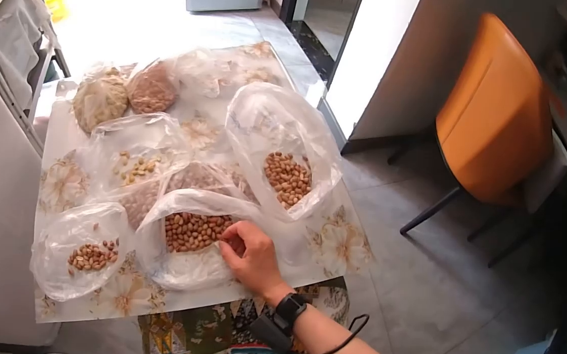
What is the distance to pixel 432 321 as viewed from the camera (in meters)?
1.09

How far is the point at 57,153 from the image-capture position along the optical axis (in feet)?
1.70

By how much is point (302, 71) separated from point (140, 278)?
1.51 metres

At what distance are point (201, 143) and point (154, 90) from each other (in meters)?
0.16

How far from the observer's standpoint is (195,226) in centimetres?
49.3

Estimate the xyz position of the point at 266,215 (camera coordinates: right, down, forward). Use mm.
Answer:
(-29, 64, 515)

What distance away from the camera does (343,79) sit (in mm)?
1253

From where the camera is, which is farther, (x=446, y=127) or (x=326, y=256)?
(x=446, y=127)

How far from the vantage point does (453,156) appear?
0.96 meters

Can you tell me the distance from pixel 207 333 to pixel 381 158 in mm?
1171

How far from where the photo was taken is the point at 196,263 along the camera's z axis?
46.7cm

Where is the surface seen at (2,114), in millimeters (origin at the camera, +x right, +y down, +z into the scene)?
(-550, -145, 422)

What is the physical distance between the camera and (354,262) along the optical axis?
545mm

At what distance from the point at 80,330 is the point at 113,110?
29.30 inches

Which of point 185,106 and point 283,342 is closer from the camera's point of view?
point 283,342

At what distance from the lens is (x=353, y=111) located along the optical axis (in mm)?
1247

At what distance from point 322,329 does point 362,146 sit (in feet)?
3.46

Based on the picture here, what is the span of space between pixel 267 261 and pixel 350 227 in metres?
0.20

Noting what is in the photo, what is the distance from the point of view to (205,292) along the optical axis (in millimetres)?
455

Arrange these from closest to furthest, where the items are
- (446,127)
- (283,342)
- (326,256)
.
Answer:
(283,342)
(326,256)
(446,127)

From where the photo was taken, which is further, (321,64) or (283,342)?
(321,64)

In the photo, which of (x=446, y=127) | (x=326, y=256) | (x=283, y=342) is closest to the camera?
(x=283, y=342)

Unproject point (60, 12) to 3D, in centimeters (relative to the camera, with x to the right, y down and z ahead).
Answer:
(-151.0, -125.6, 157.2)
